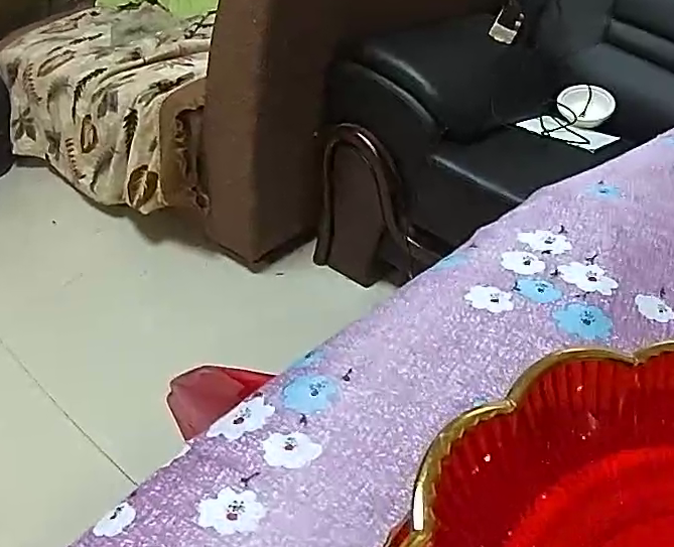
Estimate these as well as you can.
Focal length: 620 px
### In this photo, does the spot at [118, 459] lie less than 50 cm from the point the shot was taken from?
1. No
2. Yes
1

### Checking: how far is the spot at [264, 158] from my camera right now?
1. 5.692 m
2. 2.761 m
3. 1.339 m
3

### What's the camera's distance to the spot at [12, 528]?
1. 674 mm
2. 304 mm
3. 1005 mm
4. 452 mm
3

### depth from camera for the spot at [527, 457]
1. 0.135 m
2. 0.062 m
1

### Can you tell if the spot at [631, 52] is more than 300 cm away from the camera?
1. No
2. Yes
1

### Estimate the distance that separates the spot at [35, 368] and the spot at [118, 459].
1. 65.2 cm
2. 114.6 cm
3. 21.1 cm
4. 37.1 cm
4

